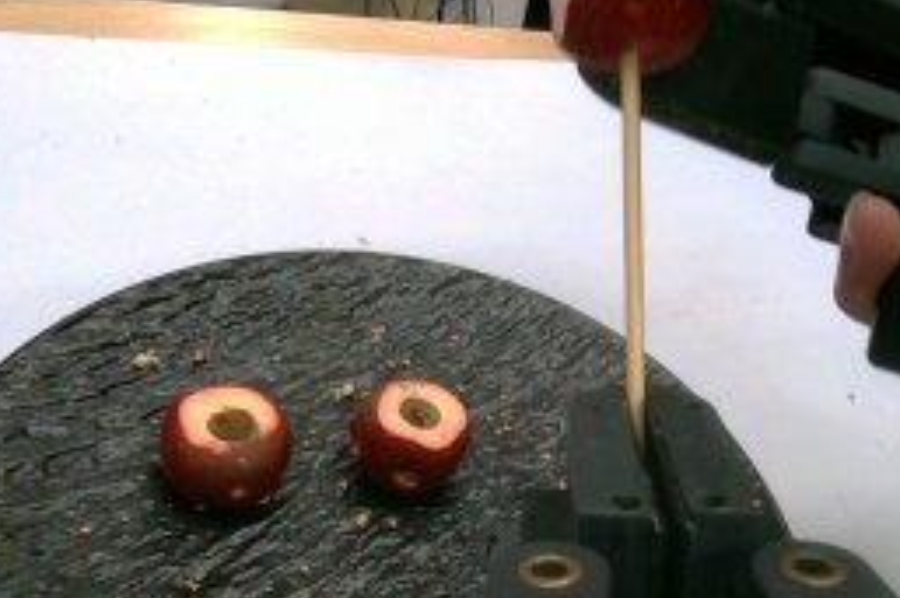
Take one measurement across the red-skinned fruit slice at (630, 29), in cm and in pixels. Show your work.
True size ≈ 2.0 cm
Opposite edges: (555, 29), (702, 29)
Size in pixels = 702 - 555 = 147 px
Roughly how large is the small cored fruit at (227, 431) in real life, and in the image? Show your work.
True size ≈ 2.9 cm
Opposite edges: (227, 386), (227, 508)
Size in pixels = 508 - 386 = 122 px
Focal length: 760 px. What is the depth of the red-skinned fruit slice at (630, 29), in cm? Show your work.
Depth = focal length · true size / size in pixels = 760 · 2.0 / 147 = 10.3 cm
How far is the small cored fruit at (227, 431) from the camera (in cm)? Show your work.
Depth = focal length · true size / size in pixels = 760 · 2.9 / 122 = 18.1 cm
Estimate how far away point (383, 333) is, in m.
0.235
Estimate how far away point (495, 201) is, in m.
0.343
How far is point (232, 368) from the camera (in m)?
0.208
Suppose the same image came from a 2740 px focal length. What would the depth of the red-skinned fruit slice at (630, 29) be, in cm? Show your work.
Depth = focal length · true size / size in pixels = 2740 · 2.0 / 147 = 37.3 cm
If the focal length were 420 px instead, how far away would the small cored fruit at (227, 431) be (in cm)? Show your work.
Depth = focal length · true size / size in pixels = 420 · 2.9 / 122 = 10.0 cm
